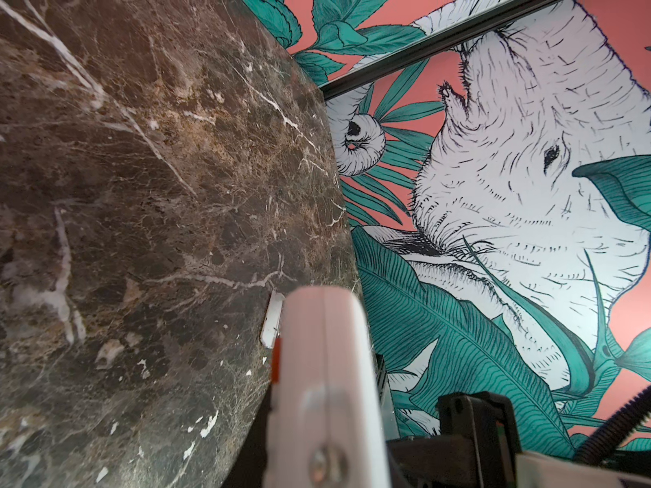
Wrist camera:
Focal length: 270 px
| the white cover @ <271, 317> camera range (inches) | 12.7 |
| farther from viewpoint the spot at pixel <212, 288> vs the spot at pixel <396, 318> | spot at pixel <396, 318> |
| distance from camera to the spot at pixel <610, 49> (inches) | 23.2 |
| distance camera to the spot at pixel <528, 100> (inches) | 25.4 |
